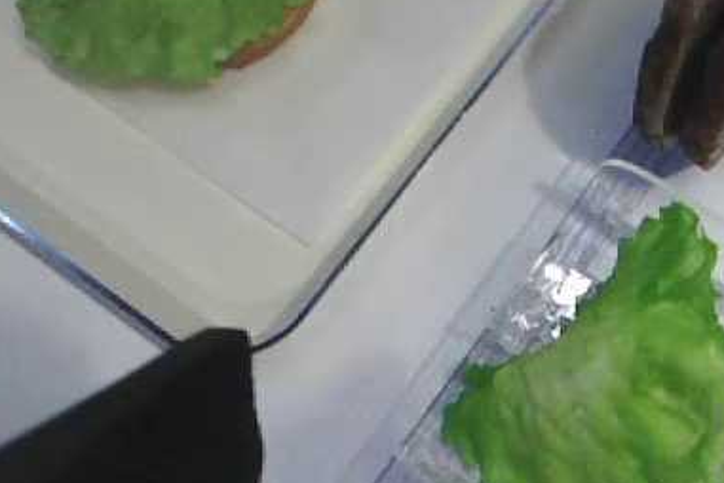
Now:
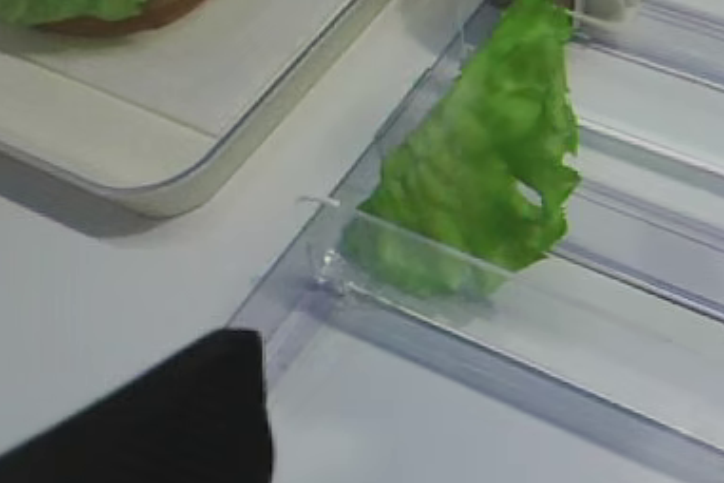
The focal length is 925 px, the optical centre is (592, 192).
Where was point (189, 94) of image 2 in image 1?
[277, 178]
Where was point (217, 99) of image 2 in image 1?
[309, 191]
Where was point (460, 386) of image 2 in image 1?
out of view
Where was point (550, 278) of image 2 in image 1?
out of view
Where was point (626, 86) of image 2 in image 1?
out of view
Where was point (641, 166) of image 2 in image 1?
out of view
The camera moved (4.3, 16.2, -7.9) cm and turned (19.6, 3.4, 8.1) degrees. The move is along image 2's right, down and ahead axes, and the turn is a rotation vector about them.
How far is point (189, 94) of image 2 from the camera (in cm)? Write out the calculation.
Same point in image 1: (277, 178)
Lens distortion: small
With the camera's turn undone = (277, 178) rotated by (-19.6, -3.4, -8.1) degrees = (216, 563)
Parallax in y = 563 − 94 = 469 px
Pixels from centre = 563 − 192 = 371 px
Depth = (focal length × move down − pixels from centre × move ahead) / parallax = (925 × 16.2 − 371 × (-7.9)) / 469 = (14985 − (-2930.9)) / 469 = 17915.9 / 469 = 38.2 cm
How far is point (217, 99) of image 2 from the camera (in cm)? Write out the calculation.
Same point in image 1: (309, 191)
Lens distortion: small
With the camera's turn undone = (309, 191) rotated by (-19.6, -3.4, -8.1) degrees = (252, 572)
Parallax in y = 572 − 99 = 473 px
Pixels from centre = 572 − 192 = 380 px
Depth = (focal length × move down − pixels from centre × move ahead) / parallax = (925 × 16.2 − 380 × (-7.9)) / 473 = (14985 − (-3002)) / 473 = 17987 / 473 = 38.0 cm
